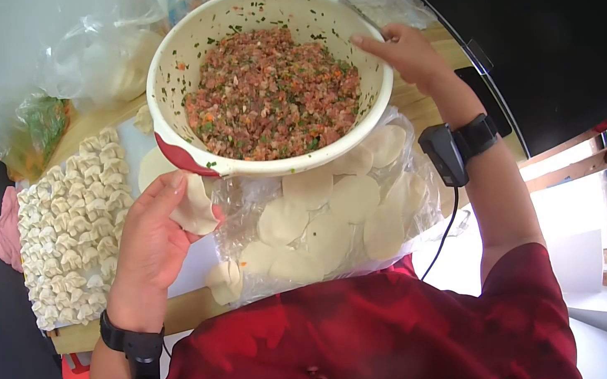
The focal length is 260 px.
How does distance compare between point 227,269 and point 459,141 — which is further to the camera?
point 227,269

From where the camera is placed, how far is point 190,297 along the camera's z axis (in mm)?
309

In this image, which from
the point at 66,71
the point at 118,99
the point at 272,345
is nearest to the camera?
the point at 272,345

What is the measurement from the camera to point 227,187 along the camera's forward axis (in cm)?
34.3

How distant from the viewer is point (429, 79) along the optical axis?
242 millimetres

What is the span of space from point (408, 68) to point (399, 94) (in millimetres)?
153

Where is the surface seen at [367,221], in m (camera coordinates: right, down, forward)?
(0.088, 0.043, 0.344)

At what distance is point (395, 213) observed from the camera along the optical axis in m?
0.344

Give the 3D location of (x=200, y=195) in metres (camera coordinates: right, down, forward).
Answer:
(-0.094, 0.005, 0.222)

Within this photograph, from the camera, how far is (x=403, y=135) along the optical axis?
366mm

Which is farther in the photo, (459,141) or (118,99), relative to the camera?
(118,99)

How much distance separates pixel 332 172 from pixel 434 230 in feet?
0.576

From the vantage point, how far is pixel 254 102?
352mm

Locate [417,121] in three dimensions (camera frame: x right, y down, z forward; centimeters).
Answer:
(19.0, -11.2, 38.5)

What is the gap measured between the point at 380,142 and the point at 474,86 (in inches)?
10.57

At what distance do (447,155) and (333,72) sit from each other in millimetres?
203

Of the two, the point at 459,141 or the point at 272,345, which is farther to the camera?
the point at 459,141

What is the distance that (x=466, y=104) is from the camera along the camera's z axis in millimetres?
229

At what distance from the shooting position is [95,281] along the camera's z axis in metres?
0.280

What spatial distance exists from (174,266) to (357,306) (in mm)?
186

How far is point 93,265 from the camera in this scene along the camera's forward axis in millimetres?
290

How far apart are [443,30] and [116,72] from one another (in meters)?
0.668

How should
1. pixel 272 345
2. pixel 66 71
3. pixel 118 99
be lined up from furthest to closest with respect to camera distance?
pixel 118 99
pixel 66 71
pixel 272 345
